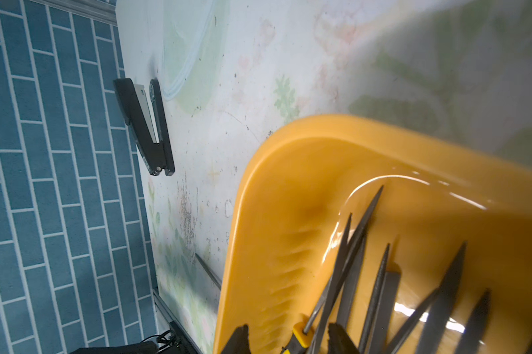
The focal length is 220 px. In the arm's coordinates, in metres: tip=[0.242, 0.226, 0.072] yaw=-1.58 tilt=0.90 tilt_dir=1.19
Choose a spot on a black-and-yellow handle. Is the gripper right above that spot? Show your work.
Black-and-yellow handle: at (293, 351)
Going straight down, the gripper lands at: (358, 286)
Gap right in the picture ~ -0.041 m
Gap up in the picture ~ -0.062 m
Picture right, in the arm's axes = (cos(yaw), sin(yaw)) = (cos(-1.58), sin(-1.58)) = (-0.009, -1.000)
Picture up, in the arm's axes = (-sin(yaw), cos(yaw)) = (1.000, -0.009)
Move = gap right * picture right + gap up * picture up = -0.041 * (-0.009, -1.000) + (-0.062) * (1.000, -0.009) = (-0.062, 0.042) m
Target = tip + move = (0.242, 0.226) + (-0.062, 0.042) = (0.180, 0.268) m
Length of the move = sqrt((-0.062)**2 + 0.042**2) = 0.075 m
Lined up (within 0.02 m)? 0.075 >= 0.02, so no
